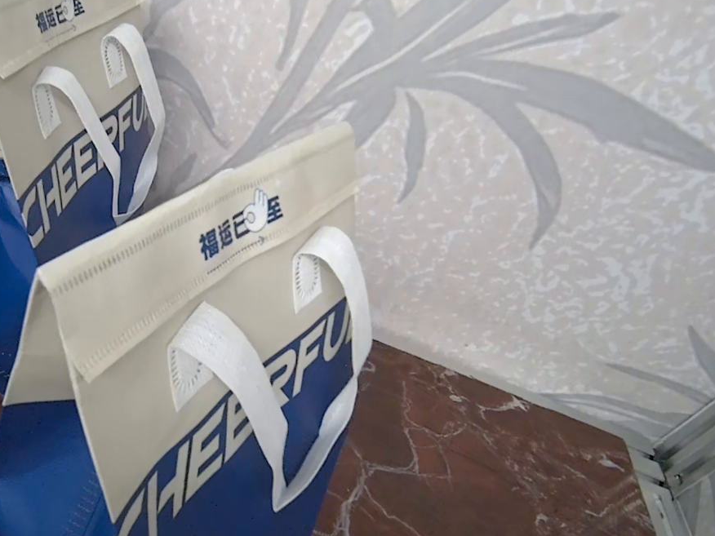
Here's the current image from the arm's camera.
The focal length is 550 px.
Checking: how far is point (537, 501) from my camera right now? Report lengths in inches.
Looks like 21.3 inches.
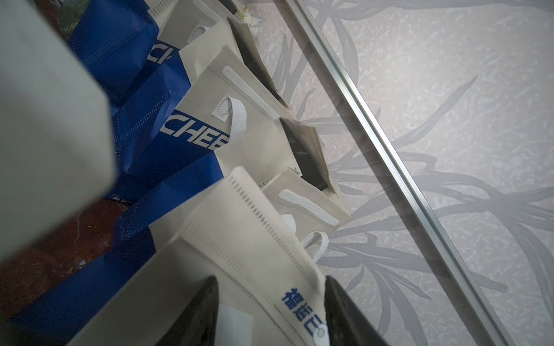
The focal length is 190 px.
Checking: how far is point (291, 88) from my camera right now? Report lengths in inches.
Looks like 20.3 inches.
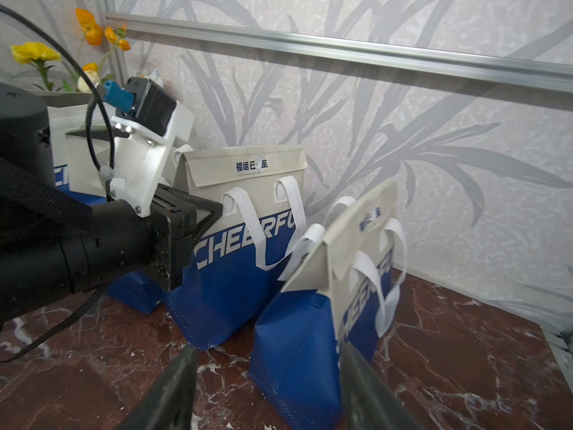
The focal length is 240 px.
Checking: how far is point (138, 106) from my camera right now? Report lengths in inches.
Looks like 6.4 inches.
